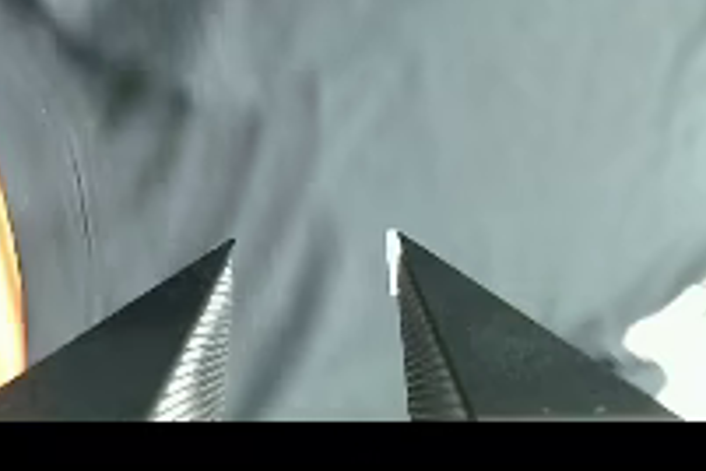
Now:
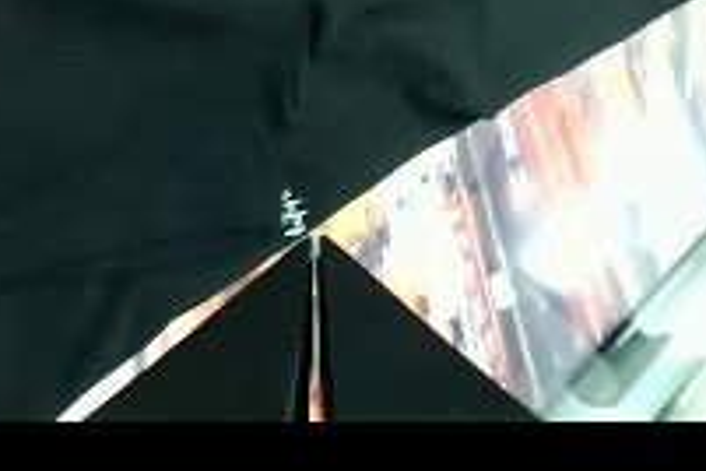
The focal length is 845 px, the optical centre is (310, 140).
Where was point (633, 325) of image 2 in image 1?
out of view
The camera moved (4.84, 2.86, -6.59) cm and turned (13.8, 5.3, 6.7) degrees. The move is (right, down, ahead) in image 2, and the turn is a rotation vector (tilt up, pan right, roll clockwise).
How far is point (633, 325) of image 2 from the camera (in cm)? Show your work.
Same point in image 1: out of view, so can't triangulate
Depth ≈ 64.6 cm
